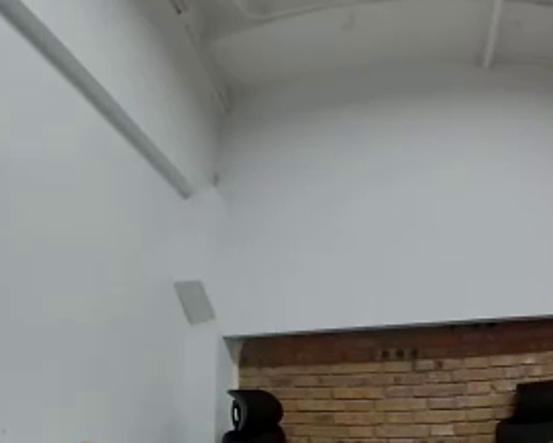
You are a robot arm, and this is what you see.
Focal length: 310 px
Estimate how far from the lens pixel 403,427 is. Round it.
4 ft

Which of these two is further from the camera: pixel 147,270, pixel 313,252?
(1) pixel 313,252 (2) pixel 147,270
(1)

For the log: distance between pixel 174,282 and pixel 225,176?
(1) 3 ft (2) 15 ft (3) 8 ft (4) 5 ft
(1)

Pixel 225,176 vs pixel 174,282: is the first one nearer the camera?
(1) Yes (2) No
(2)

what is distance of pixel 486,333 to the camera
(1) 8 ft (2) 4 ft
(2)

How far away does pixel 243,362 sit from the point where this was shot?
(1) 24 ft (2) 8 ft (3) 14 ft (4) 5 ft
(4)

